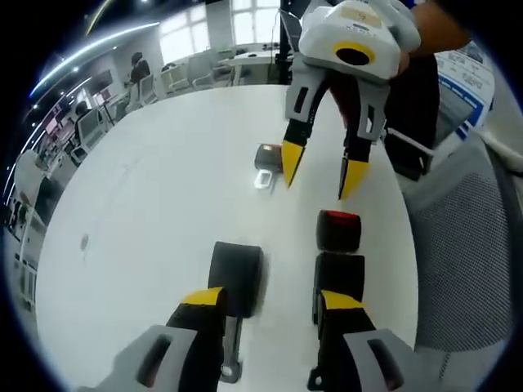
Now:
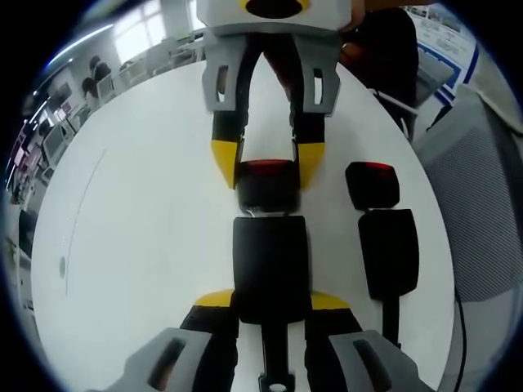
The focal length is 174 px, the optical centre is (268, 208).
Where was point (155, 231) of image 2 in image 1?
[167, 235]
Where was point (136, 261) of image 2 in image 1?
[149, 254]
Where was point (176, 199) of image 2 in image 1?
[186, 216]
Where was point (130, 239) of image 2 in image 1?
[147, 237]
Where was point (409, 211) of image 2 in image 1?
[362, 257]
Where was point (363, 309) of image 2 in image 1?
[305, 330]
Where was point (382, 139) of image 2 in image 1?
[372, 185]
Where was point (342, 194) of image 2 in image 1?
[312, 234]
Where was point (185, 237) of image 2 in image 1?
[187, 244]
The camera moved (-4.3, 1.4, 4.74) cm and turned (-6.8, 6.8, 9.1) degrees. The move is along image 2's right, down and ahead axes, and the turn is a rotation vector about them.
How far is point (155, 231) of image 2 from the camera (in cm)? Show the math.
In image 1: (167, 235)
Lens distortion: too large to triangulate
Estimated depth ≈ 14.3 cm
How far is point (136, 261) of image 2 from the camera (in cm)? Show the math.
In image 1: (149, 254)
Lens distortion: too large to triangulate
Estimated depth ≈ 12.9 cm
